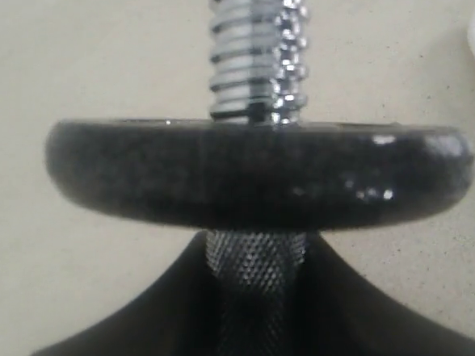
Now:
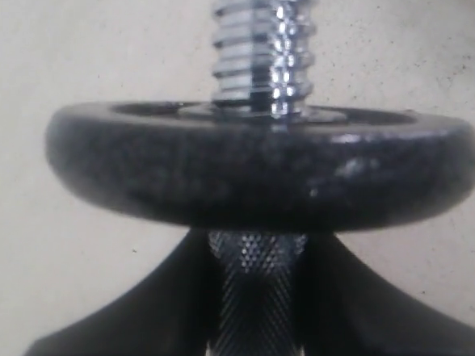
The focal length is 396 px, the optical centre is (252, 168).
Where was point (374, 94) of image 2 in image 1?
[462, 314]
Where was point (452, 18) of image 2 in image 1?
out of view
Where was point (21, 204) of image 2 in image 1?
[47, 249]
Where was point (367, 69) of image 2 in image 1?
[462, 284]
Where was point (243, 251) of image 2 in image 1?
moved
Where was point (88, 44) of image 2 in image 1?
[178, 112]
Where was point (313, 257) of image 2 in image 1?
on the gripper
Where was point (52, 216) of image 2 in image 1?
[77, 279]
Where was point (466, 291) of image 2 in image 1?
out of view
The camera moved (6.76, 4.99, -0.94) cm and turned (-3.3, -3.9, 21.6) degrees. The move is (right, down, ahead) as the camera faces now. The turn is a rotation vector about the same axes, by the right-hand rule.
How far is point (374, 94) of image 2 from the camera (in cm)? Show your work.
Same point in image 1: (462, 314)
Lens distortion: small
With the camera's turn undone = (462, 314) rotated by (3.3, 3.9, -21.6) degrees = (531, 200)
Parallax in x = 531 - 374 = 157 px
Pixels from centre = 531 - 252 = 279 px
Depth = (focal length · move right - pixels from centre · move ahead) / parallax = (396 · 6.76 - 279 · (-0.94)) / 157 = (2676.96 - (-262.26)) / 157 = 2939.22 / 157 = 18.7 cm
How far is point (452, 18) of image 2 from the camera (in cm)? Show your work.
Same point in image 1: out of view, so can't triangulate
Depth by eye ≈ 18.5 cm
